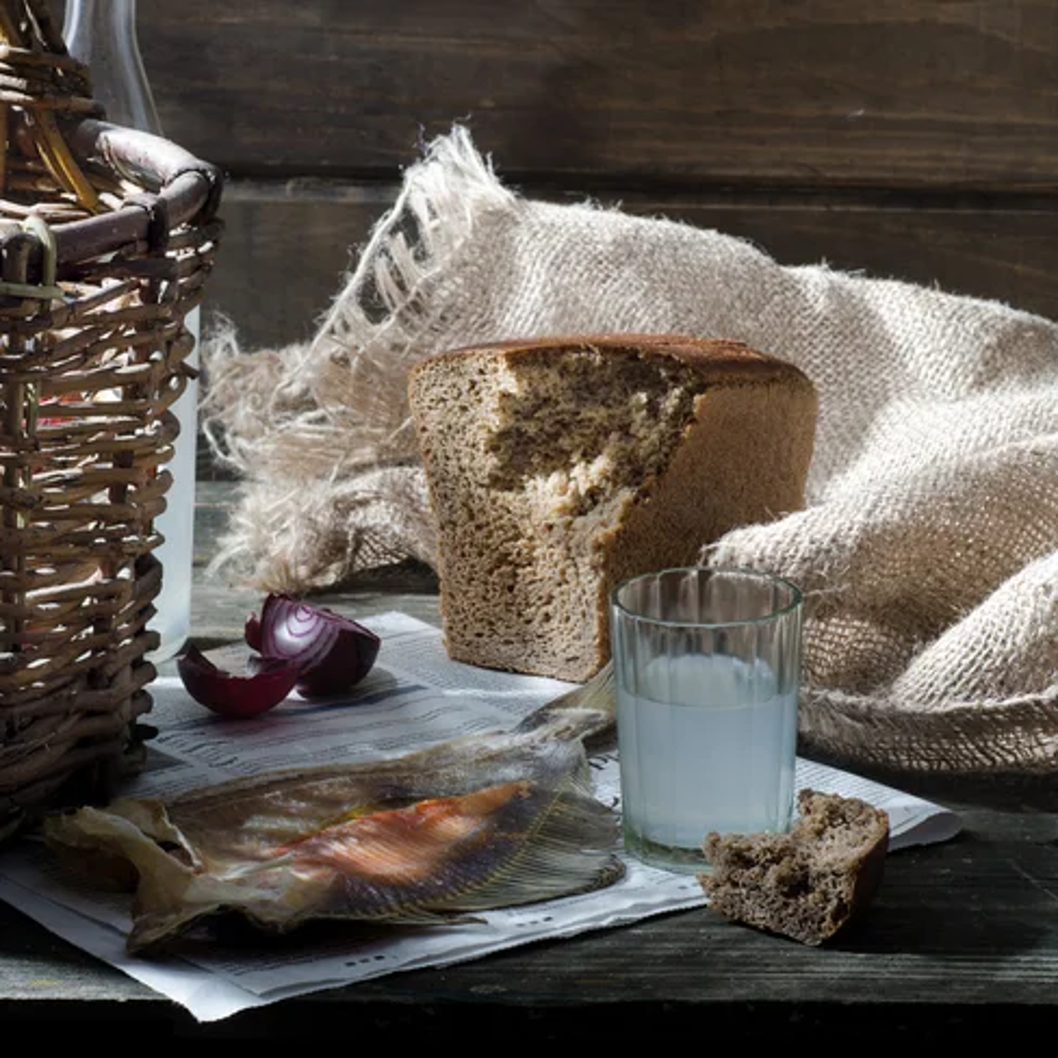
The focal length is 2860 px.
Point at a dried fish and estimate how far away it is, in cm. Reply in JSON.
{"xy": [369, 833], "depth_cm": 93.0}
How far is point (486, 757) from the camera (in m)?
1.017
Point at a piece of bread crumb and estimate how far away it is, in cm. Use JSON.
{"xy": [801, 870], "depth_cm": 90.3}
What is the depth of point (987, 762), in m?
1.035
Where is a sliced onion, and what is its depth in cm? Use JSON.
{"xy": [313, 644], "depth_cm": 110.9}
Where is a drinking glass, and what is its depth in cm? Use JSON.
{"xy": [705, 707], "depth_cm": 93.0}
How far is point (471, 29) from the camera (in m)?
1.573
